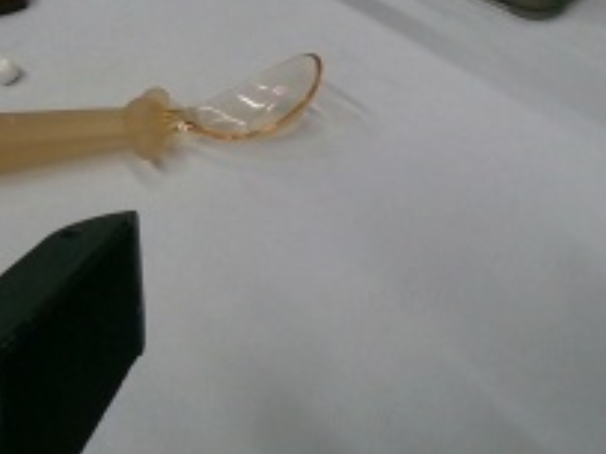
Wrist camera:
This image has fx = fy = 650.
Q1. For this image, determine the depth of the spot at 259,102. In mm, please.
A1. The depth is 203 millimetres.

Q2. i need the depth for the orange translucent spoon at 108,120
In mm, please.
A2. 195 millimetres from the camera.

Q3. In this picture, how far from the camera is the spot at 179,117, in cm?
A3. Depth: 19.6 centimetres.

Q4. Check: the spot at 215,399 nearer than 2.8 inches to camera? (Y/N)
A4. N.

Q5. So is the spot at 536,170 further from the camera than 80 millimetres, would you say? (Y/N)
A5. Y.

